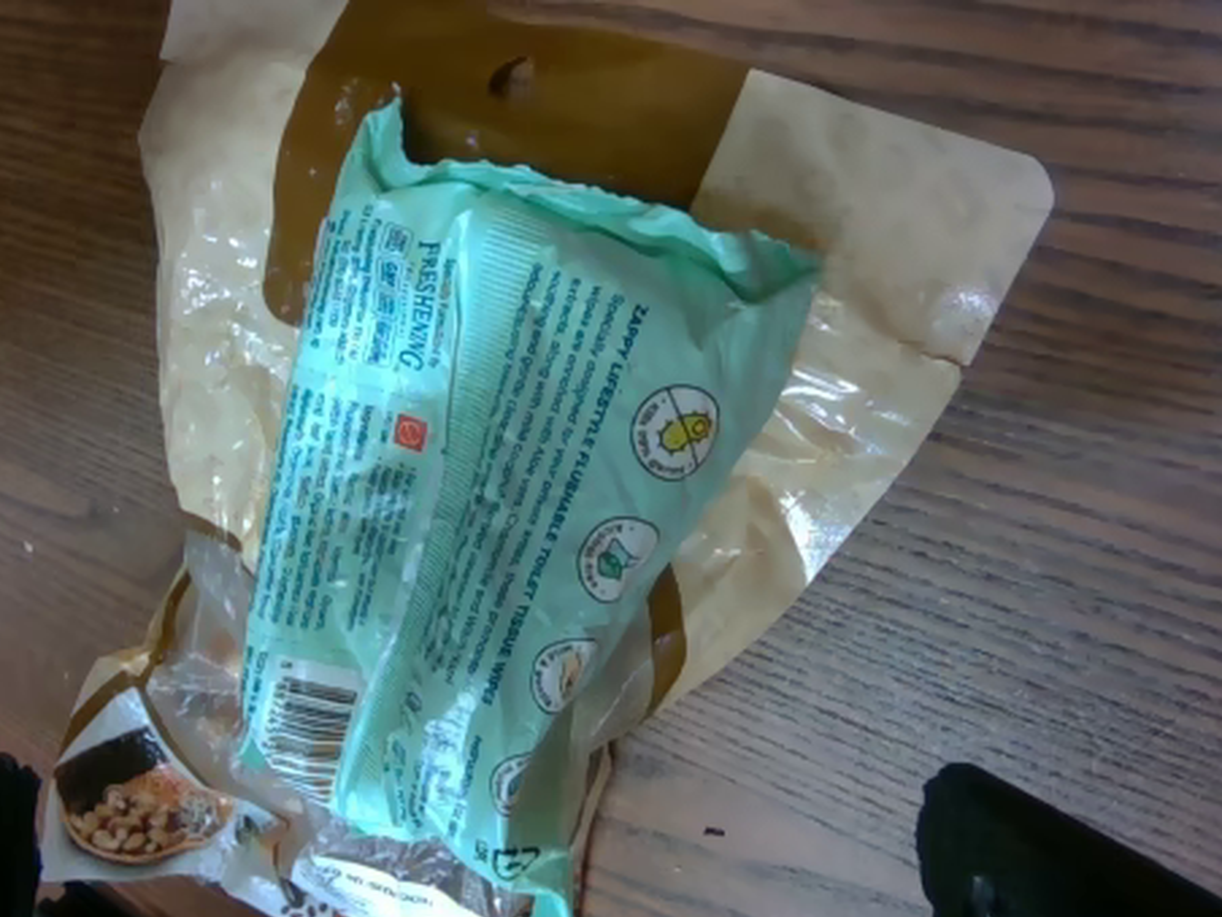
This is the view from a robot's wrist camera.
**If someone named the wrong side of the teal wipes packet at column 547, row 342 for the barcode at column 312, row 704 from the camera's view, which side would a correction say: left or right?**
left

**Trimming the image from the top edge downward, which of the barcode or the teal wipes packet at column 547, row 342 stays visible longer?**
the barcode

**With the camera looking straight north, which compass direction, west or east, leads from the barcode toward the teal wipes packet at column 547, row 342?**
east

